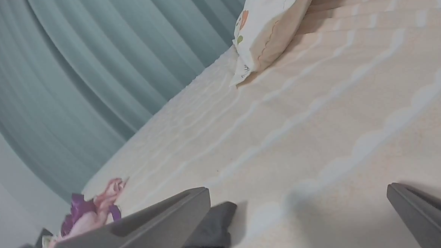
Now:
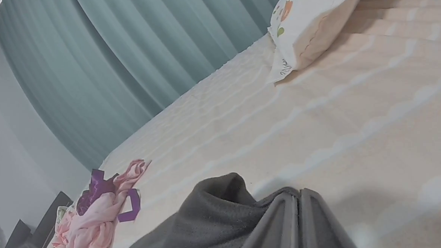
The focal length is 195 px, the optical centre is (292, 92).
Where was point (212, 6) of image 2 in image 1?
[177, 23]
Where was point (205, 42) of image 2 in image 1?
[172, 59]
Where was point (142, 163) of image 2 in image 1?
[120, 181]
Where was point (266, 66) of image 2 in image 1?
[230, 73]
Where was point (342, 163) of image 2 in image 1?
[291, 138]
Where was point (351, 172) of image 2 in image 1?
[298, 143]
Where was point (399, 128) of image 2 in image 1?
[337, 101]
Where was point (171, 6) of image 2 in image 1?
[136, 26]
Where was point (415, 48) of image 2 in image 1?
[355, 37]
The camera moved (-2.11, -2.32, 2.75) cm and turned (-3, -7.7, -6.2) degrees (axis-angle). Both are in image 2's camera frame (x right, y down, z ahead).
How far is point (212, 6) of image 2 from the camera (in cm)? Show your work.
In image 1: (177, 23)
Lens distortion: too large to triangulate
Depth ~ 116.5 cm
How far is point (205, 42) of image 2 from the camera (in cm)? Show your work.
In image 1: (172, 59)
Lens distortion: too large to triangulate
Depth ~ 125.6 cm
